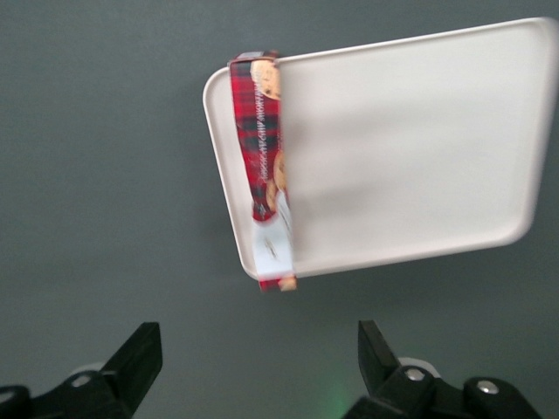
Question: Depth order question: does the box seen at x=266, y=167 come after the point at x=473, y=145 going away from the camera? Return a boolean.
Answer: false

Question: How far back from the point at x=45, y=64 is the point at x=436, y=171 along the optical axis?
Answer: 2.4 inches

Question: Does the camera see the point at x=279, y=297 at a greater distance than the point at x=396, y=18? Return a boolean.
Answer: true

Question: Could you tell me how far apart the point at x=279, y=297 and the box seen at x=266, y=167 really are?
Answer: 8.2 inches

Question: Tell me the distance between the camera and the point at x=452, y=376.
Answer: 20.4 inches

Question: distance from camera to the point at x=370, y=298?
Answer: 17.9 inches

Question: I'd like to know the distance between the point at x=473, y=145 and the point at x=436, y=171.
Answer: 1.9 inches

Question: How far apart, point to point, are the point at x=452, y=376 and the point at x=45, y=64?
Answer: 26.0 inches

